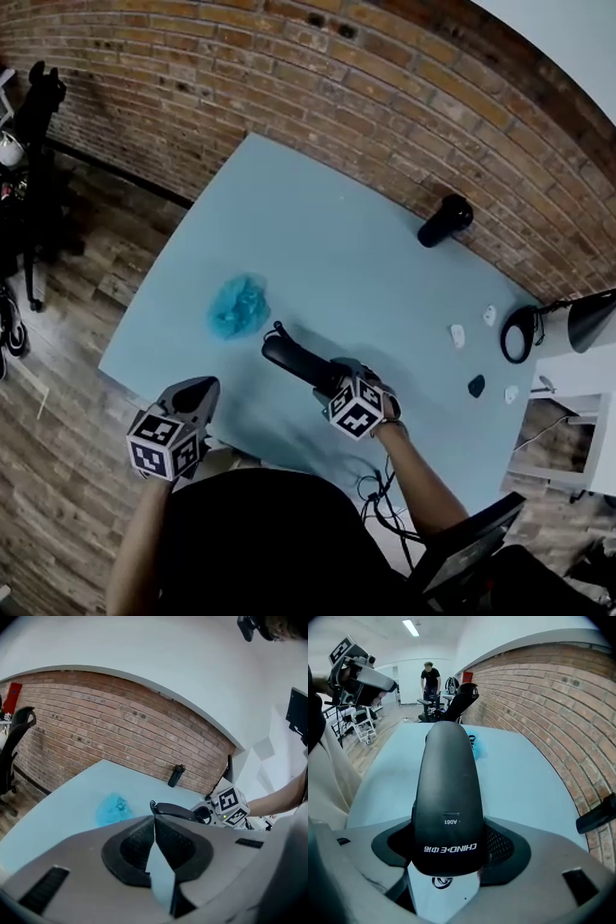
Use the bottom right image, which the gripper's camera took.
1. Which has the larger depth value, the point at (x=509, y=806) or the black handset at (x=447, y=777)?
That would be the point at (x=509, y=806).
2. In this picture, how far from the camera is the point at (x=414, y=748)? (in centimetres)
It's about 28.4 cm away.
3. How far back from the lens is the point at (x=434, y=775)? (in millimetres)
Its depth is about 90 mm.
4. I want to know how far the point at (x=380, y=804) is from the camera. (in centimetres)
Somewhere near 14.6 cm.
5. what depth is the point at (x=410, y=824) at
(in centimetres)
It's 6.9 cm away.
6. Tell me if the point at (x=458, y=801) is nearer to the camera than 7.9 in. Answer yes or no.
Yes
